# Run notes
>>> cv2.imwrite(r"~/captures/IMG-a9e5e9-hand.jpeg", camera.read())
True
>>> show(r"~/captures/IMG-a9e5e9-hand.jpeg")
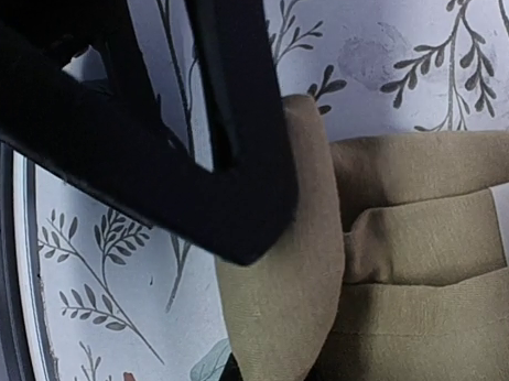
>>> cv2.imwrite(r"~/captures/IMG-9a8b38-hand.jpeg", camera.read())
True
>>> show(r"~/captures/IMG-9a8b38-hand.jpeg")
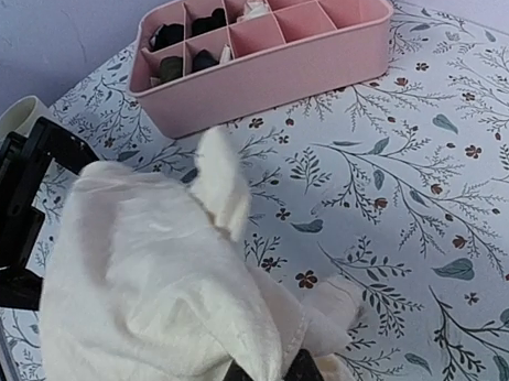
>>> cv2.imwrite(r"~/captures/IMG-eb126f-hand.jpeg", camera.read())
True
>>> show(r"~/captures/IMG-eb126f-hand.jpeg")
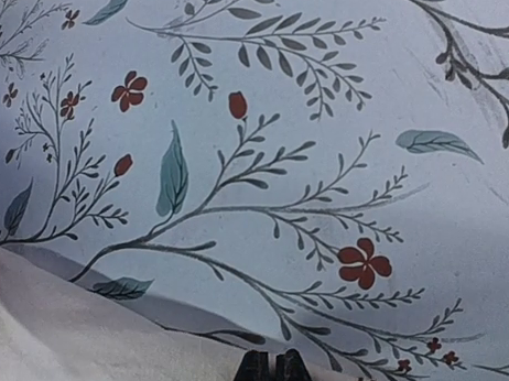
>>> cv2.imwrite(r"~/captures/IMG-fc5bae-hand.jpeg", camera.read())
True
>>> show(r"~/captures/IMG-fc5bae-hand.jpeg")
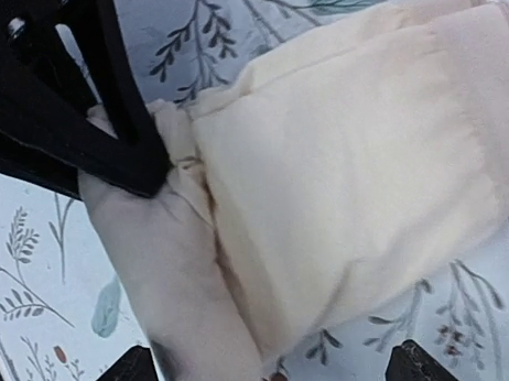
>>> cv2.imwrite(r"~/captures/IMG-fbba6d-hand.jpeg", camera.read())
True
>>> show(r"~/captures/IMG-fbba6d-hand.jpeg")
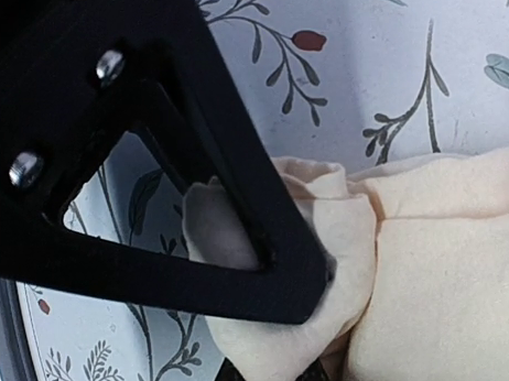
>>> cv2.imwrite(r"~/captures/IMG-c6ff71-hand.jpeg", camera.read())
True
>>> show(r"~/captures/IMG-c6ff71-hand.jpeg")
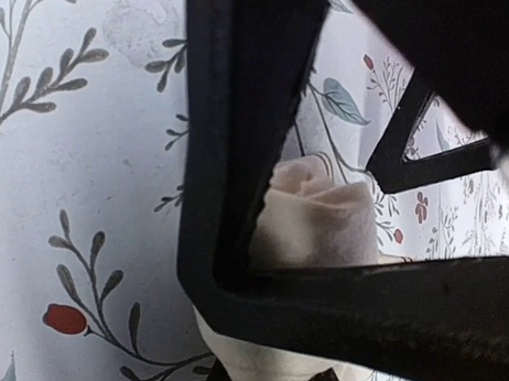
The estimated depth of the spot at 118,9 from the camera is 82 mm.
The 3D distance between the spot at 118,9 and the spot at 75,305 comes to 72 mm.
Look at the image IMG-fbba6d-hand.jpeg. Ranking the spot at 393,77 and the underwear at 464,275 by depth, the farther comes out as the spot at 393,77.
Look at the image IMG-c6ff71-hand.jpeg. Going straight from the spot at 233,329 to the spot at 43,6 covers 81 mm.
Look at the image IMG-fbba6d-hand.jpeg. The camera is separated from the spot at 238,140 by 69 mm.
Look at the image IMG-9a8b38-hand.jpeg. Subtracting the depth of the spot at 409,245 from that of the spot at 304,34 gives 156 mm.
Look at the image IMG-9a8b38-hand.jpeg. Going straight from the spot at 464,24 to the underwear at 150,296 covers 532 mm.
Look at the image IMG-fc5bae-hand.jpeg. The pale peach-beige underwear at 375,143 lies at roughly 101 mm from the camera.
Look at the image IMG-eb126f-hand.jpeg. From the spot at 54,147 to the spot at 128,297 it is 76 mm.
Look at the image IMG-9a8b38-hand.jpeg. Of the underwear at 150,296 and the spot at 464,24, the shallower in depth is the underwear at 150,296.
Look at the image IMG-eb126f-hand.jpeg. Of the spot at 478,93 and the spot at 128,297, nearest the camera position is the spot at 478,93.
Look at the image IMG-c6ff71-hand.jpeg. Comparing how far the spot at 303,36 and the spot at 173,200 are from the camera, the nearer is the spot at 303,36.
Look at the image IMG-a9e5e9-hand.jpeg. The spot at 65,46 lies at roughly 95 mm from the camera.
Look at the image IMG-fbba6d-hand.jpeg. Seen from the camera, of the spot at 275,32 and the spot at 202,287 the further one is the spot at 275,32.
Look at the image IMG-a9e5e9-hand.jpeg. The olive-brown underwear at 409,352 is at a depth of 86 mm.
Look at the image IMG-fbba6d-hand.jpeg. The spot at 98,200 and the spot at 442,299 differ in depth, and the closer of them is the spot at 442,299.
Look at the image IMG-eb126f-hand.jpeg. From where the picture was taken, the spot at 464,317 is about 87 mm away.
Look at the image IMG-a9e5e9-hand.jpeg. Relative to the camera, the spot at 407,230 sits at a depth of 91 mm.
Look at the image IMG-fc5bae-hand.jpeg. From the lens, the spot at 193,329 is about 100 mm away.
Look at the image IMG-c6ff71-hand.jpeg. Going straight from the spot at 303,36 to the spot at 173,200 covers 64 mm.
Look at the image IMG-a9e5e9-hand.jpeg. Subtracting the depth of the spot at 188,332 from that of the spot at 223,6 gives -63 mm.
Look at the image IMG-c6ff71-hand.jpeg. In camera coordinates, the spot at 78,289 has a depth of 79 mm.
